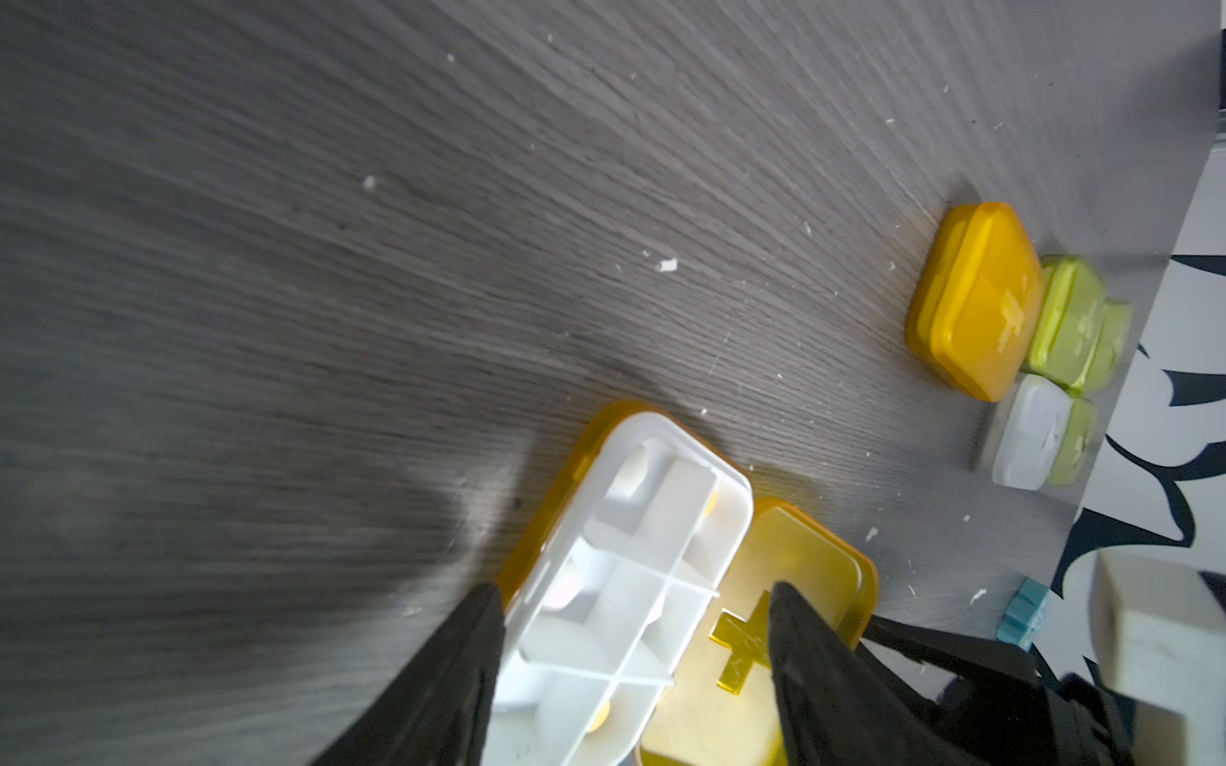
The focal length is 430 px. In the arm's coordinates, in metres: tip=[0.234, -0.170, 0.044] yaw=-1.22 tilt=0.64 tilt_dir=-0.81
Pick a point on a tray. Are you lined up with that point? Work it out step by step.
Tray: pixel (624, 582)
Going straight down, the gripper lands at: (580, 561)
Gap right in the picture ~ 0.012 m
Gap up in the picture ~ -0.009 m
Picture right, in the arm's axes = (cos(yaw), sin(yaw)) = (cos(-1.22), sin(-1.22)) = (0.344, -0.939)
Picture up, in the arm's axes = (-sin(yaw), cos(yaw)) = (0.939, 0.344)
Move = gap right * picture right + gap up * picture up = 0.012 * (0.344, -0.939) + (-0.009) * (0.939, 0.344) = (-0.004, -0.014) m
Target = tip + move = (0.234, -0.170) + (-0.004, -0.014) = (0.230, -0.184) m
Distance to move = sqrt((-0.004)**2 + (-0.014)**2) = 0.015 m
Lined up (within 0.02 m)? 0.015 < 0.02, so yes
